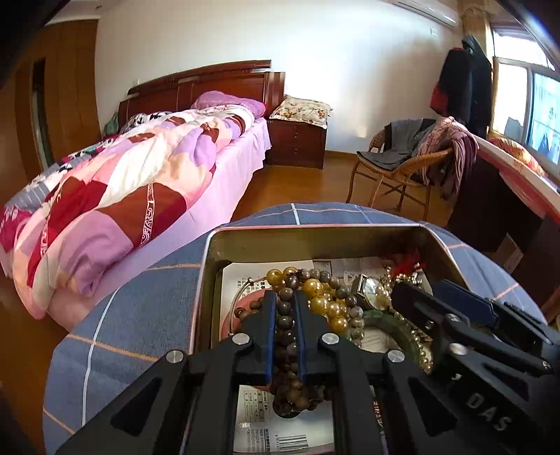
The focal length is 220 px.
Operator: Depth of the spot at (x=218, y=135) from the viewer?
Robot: roughly 34.5 in
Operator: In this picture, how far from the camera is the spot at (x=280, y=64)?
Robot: roughly 63.8 in
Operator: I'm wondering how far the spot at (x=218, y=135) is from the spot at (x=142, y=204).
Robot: roughly 24.6 in
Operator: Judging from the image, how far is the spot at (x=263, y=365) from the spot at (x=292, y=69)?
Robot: roughly 93.2 in
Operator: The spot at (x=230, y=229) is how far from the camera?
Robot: roughly 6.1 in
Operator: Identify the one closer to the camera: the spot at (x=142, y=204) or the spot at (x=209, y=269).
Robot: the spot at (x=209, y=269)
